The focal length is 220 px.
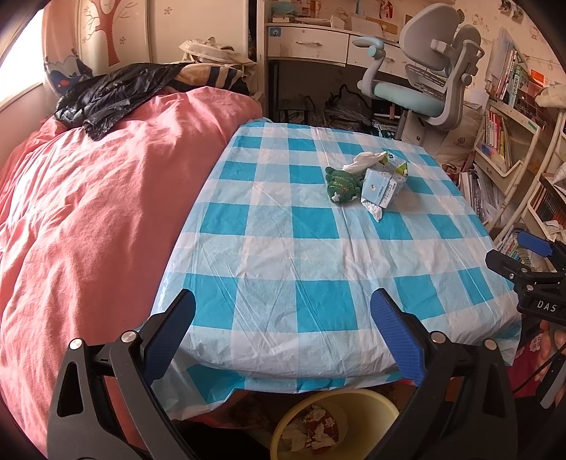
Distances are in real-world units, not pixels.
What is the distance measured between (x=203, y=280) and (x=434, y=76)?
36.67 inches

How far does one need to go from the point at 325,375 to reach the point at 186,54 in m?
1.22

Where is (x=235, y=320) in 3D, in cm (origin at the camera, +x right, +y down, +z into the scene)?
(-4.1, 7.9, 17.6)

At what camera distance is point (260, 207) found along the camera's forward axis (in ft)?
0.93

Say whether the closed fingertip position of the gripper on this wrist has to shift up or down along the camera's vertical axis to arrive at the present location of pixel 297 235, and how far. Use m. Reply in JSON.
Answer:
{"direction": "up", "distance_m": 0.029}

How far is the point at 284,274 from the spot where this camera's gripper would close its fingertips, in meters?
0.09

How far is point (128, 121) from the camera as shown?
39.1cm

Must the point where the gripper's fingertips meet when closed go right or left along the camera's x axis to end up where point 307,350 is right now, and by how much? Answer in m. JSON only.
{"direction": "right", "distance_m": 0.022}

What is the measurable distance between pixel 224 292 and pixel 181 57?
1.25 meters

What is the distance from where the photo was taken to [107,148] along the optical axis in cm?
30.8

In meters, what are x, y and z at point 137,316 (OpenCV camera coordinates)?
(-0.146, 0.088, 0.173)

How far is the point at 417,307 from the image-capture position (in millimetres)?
186

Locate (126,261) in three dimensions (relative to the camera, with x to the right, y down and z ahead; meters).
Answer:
(-0.169, 0.034, 0.192)

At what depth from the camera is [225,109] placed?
490 millimetres

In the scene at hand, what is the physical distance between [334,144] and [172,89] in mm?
517

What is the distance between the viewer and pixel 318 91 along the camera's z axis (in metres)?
1.38

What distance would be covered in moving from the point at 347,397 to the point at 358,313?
28.0 centimetres

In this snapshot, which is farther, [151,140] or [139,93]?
[139,93]

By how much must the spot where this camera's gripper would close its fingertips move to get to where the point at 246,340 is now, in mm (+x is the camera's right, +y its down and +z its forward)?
(-29, 57, 33)

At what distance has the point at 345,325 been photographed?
17.6cm

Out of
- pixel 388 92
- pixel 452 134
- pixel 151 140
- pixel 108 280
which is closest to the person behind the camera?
pixel 108 280

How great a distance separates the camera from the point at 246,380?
18.4cm

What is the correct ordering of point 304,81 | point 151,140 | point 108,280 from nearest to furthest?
point 108,280 → point 151,140 → point 304,81

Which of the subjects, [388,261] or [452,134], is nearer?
[388,261]

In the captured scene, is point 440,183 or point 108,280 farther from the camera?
point 440,183

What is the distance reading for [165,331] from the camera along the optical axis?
0.238 feet

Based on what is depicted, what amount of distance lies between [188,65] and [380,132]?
125.2cm
